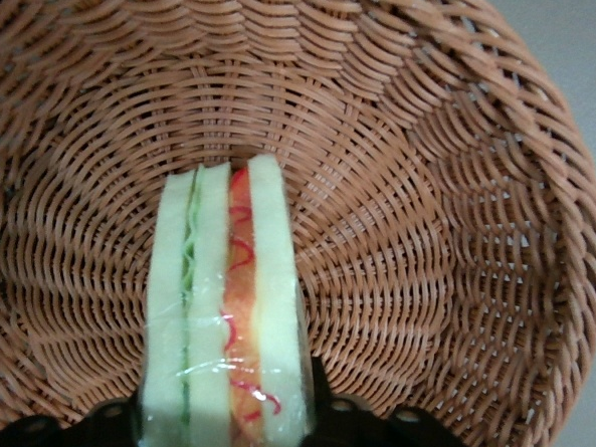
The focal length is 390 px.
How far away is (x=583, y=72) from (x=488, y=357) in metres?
0.13

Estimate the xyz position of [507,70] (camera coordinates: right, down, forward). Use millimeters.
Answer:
(65, -48, 122)

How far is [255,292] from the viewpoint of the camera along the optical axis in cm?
12.2

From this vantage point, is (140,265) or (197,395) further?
(140,265)

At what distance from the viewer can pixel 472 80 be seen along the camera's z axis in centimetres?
12.6

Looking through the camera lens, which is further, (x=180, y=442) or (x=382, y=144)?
(x=382, y=144)

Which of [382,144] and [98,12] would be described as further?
[382,144]

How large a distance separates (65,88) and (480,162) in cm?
16.5

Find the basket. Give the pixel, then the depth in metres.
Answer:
(450, 232), 0.182 metres

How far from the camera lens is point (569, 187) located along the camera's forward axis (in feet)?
0.42

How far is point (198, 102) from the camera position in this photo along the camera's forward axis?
0.525 ft

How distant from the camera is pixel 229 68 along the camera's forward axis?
0.516 feet

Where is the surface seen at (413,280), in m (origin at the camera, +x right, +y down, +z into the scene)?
(0.055, 0.027, 0.186)

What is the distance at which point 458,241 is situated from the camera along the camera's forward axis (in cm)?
18.1

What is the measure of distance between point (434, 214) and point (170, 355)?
5.01 inches

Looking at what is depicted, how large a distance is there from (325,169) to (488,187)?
0.07 meters

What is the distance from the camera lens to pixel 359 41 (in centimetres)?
13.6

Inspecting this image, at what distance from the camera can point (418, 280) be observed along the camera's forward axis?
7.35 inches

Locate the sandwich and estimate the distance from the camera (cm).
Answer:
[224, 322], 11.9 cm
